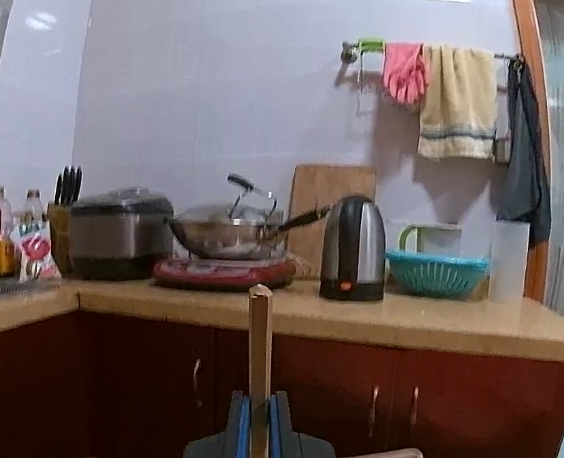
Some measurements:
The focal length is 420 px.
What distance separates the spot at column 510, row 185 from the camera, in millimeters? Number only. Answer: 1072
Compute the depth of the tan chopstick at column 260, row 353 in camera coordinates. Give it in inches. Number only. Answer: 4.2
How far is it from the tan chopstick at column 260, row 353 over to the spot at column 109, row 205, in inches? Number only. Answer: 40.2
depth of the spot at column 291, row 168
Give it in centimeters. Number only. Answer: 135.2
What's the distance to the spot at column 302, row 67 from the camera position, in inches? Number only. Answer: 52.9
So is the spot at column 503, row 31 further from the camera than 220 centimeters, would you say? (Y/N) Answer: N
